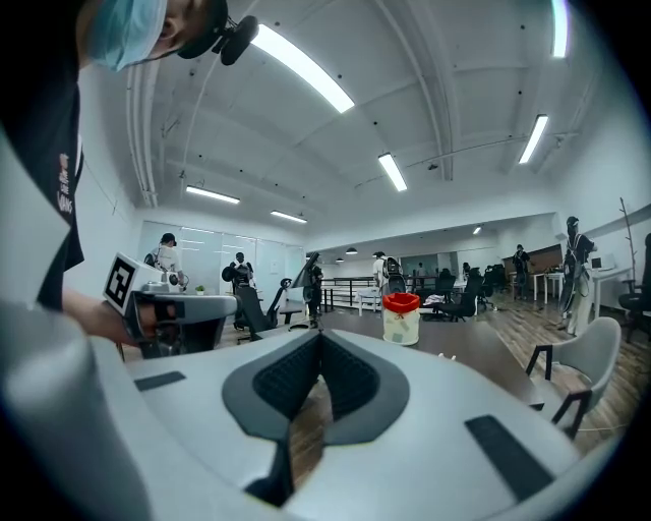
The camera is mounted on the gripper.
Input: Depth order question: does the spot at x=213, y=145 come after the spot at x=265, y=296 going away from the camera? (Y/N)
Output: N
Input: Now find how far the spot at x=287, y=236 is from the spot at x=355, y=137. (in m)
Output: About 4.21 meters, straight-line.
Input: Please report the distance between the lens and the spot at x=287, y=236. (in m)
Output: The spot at x=287, y=236 sits about 5.88 meters away.
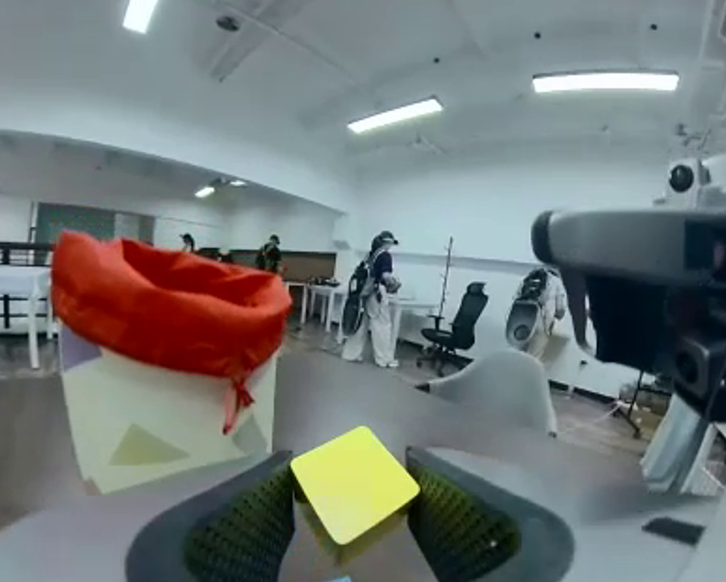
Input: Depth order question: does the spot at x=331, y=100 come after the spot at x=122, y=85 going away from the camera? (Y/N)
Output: Y
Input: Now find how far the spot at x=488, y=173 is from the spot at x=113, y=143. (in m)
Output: About 4.63 meters, straight-line.
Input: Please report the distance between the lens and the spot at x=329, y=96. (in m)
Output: The spot at x=329, y=96 sits about 3.48 meters away.
